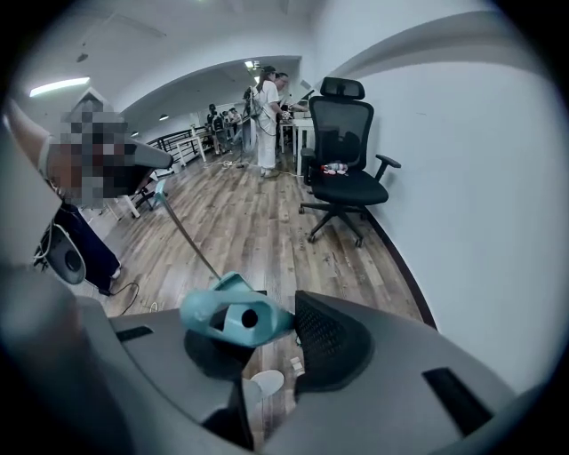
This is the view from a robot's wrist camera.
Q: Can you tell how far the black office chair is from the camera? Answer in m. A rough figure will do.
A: about 1.0 m
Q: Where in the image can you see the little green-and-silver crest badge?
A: little green-and-silver crest badge not found
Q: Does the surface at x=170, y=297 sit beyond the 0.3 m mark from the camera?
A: yep
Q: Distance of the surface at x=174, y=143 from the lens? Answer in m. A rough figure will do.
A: about 2.7 m
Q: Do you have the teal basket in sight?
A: nope
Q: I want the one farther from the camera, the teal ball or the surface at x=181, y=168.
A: not in this picture
